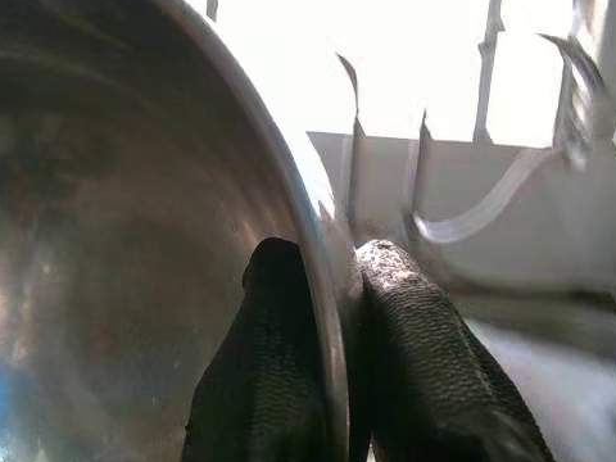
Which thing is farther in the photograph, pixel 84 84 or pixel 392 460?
pixel 84 84

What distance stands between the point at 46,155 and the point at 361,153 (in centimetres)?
52.8

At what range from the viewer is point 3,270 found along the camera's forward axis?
0.136 metres

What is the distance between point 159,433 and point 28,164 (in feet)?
0.247

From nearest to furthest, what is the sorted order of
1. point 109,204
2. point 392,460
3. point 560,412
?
1. point 392,460
2. point 109,204
3. point 560,412

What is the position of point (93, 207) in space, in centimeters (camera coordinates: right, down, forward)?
(-5.4, -0.6, 12.9)

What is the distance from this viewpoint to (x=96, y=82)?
0.372ft

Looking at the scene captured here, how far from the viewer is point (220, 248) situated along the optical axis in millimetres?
115

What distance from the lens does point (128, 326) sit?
0.426 feet

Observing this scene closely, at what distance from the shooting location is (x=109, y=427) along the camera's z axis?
13.2cm

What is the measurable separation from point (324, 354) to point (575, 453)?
0.426m

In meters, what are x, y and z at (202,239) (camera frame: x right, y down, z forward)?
(-0.024, 0.002, 0.117)

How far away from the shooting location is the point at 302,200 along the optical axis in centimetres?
6.6

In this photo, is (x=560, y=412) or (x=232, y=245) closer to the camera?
(x=232, y=245)

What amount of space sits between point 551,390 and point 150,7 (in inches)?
17.15

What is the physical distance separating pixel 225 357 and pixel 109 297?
0.078 meters

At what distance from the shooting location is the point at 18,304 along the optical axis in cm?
13.7

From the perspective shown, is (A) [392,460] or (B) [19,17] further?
(B) [19,17]

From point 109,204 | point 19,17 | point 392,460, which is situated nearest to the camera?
point 392,460

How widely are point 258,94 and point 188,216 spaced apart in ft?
0.190

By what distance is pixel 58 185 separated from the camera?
5.13 inches

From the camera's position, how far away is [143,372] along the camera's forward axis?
12.8 cm

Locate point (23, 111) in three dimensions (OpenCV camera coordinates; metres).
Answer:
(-0.070, -0.030, 0.124)
